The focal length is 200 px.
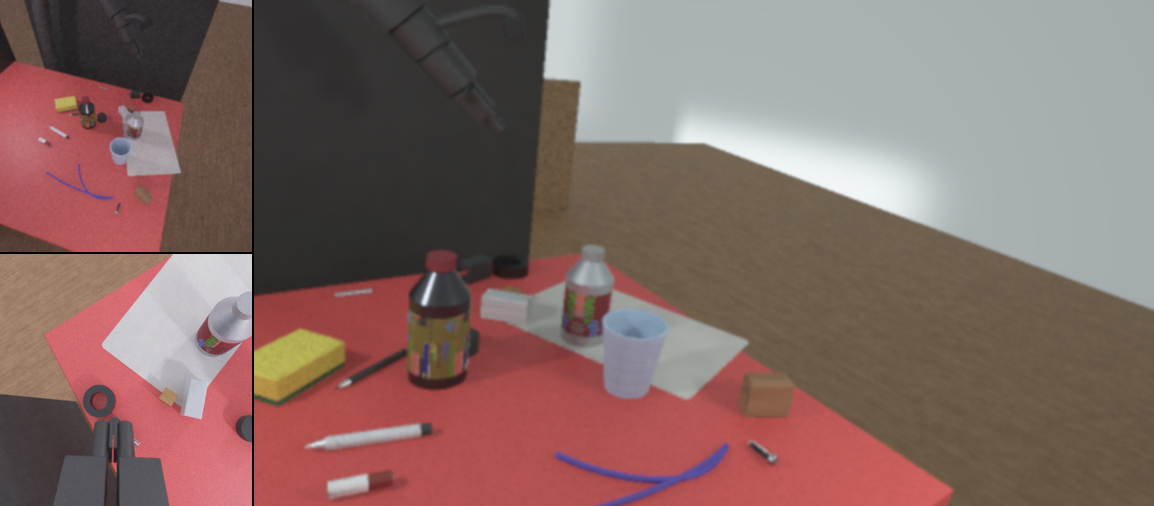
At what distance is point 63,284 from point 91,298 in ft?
0.763

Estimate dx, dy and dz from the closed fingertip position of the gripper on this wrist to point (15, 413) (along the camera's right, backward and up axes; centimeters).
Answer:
(-32.5, -45.8, -7.0)

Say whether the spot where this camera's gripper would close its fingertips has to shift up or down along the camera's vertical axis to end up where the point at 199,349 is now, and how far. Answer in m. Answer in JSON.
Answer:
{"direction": "up", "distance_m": 0.084}

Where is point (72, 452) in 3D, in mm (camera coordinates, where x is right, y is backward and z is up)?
(-217, -804, -296)

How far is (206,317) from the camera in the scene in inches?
14.87

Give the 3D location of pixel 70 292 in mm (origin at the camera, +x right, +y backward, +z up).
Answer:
(-375, -1334, 594)

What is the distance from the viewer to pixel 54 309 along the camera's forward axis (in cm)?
132.6

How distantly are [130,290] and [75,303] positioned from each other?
3.405ft

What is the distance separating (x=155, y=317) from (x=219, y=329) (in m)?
0.139

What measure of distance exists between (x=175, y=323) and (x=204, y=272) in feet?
0.370

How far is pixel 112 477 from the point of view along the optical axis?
1.092 m

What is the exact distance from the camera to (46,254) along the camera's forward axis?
1391 millimetres

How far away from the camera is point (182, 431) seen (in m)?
0.355

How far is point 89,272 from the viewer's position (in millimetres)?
1342

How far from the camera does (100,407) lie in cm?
37.3

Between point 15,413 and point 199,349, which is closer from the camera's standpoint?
point 199,349

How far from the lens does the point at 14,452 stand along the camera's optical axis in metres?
0.494

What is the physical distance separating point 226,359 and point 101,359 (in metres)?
0.224

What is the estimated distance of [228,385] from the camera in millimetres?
359

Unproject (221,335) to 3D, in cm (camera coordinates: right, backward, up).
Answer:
(12.9, -28.0, 6.1)

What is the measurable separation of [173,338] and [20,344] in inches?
48.97
